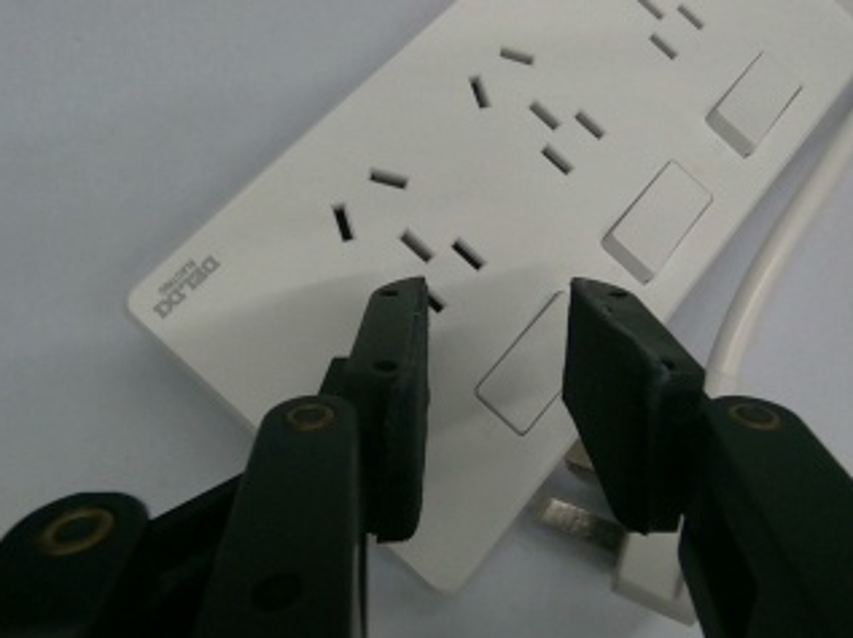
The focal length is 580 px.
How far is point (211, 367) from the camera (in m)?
0.11
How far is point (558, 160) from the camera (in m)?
0.13
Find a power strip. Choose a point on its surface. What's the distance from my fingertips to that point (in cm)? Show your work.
Where the fingertips would meet: pixel (510, 356), depth ≈ 11.2 cm
Power strip: pixel (569, 138), depth ≈ 13.3 cm
Ahead = object depth − fingertip depth = 13.3 − 11.2 = 2.1 cm
Right of the fingertips ≈ 1.5 cm
Down from the fingertips ≈ -4.8 cm
Distance = √(ahead² + right² + down²) = √(2.1² + 1.5² + (-4.8)²) = 5.4 cm
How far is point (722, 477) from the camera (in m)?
0.07
